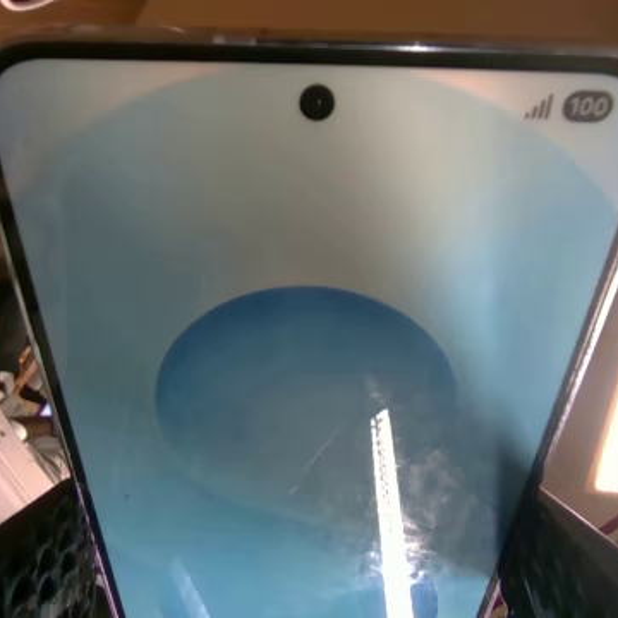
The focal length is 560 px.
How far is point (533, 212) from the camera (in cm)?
5.9
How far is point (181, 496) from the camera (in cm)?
8.2
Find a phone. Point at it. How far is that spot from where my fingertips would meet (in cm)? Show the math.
Where the fingertips would meet: pixel (296, 508), depth ≈ 9.5 cm
Phone: pixel (321, 222), depth ≈ 6.0 cm
Forward = object depth − fingertip depth = 6.0 − 9.5 = -3.5 cm
Right of the fingertips ≈ 0.3 cm
Down from the fingertips ≈ -4.3 cm
Distance = √(forward² + right² + down²) = √((-3.5)² + 0.3² + (-4.3)²) = 5.6 cm
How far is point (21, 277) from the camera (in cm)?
6.5
